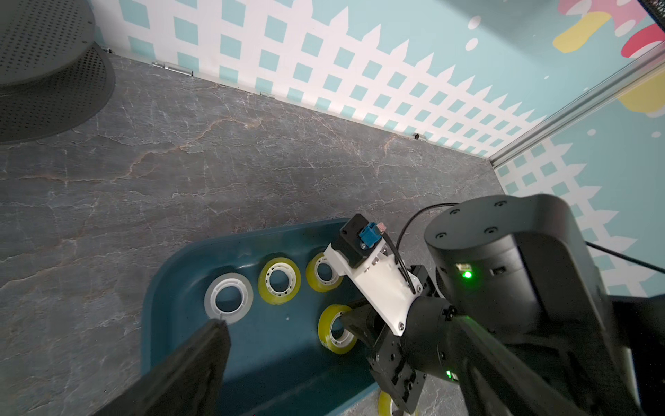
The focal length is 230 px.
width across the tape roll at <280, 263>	1.9 in.
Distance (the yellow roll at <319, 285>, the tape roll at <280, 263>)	2.2 in.
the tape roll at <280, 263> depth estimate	11.0 in.
